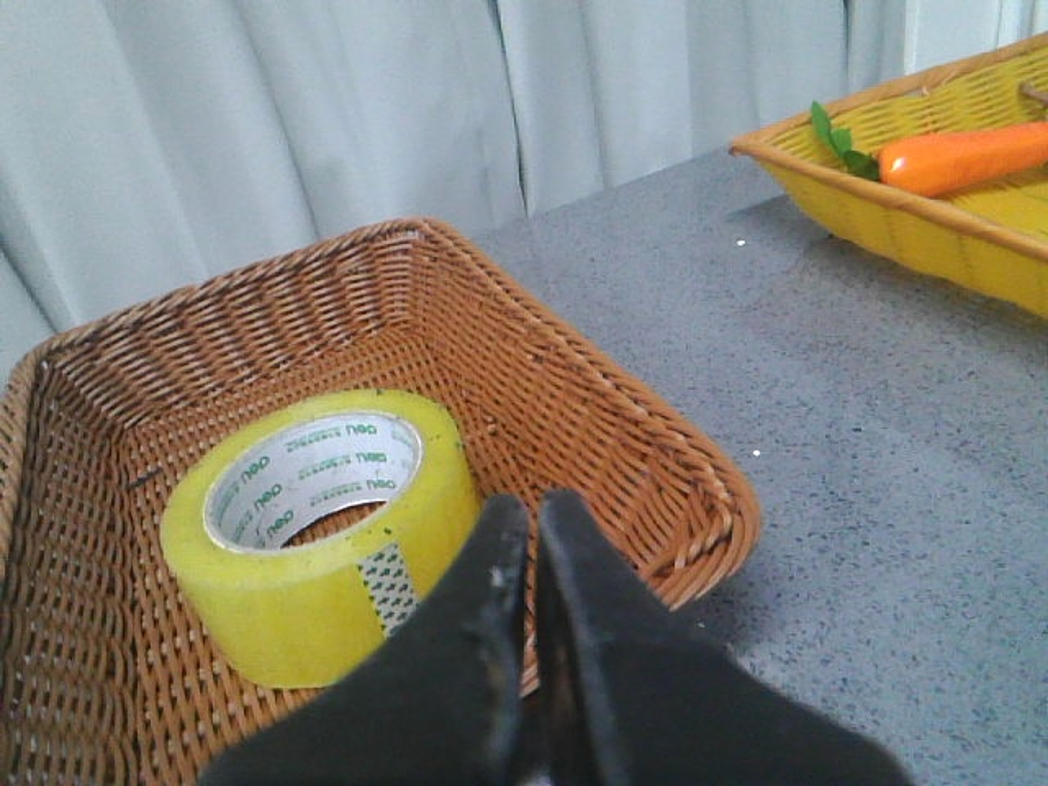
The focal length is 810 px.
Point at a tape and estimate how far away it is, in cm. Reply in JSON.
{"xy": [297, 614], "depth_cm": 25.6}
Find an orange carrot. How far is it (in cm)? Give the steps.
Location: (929, 164)
Endpoints: (961, 132), (967, 184)
Size in pixels = sqrt((967 - 961)**2 + (184 - 132)**2) = 52 px
Real size ~ 3.3 cm
Distance = focal length * real size / size in pixels = 810 * 3.3 / 52 = 51.4 cm
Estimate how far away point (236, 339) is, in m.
0.463
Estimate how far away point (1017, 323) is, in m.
0.409
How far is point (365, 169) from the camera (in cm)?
58.8
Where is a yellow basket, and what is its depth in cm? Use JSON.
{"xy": [980, 238], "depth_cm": 37.5}
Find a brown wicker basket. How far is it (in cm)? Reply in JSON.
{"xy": [118, 695], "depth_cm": 28.3}
